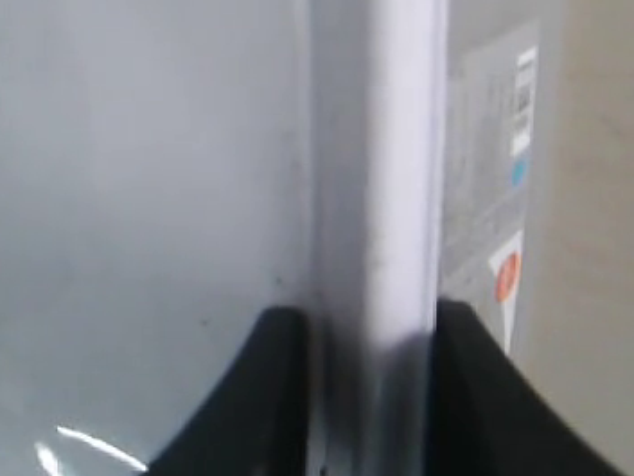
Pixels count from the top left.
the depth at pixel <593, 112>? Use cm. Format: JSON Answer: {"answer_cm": 14.9}
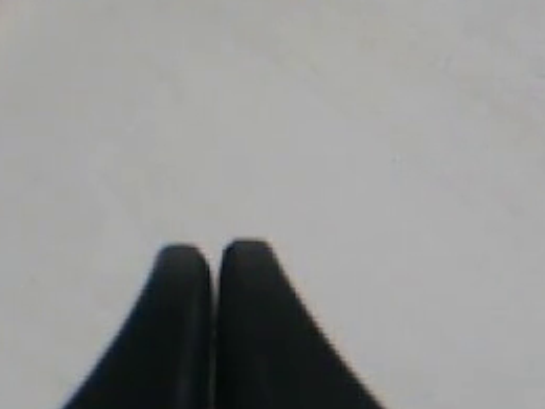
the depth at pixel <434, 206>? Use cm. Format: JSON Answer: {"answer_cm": 29.1}
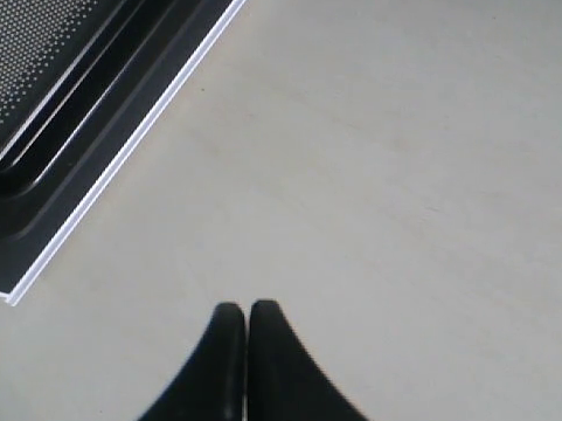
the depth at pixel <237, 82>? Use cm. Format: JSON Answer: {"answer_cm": 34.6}
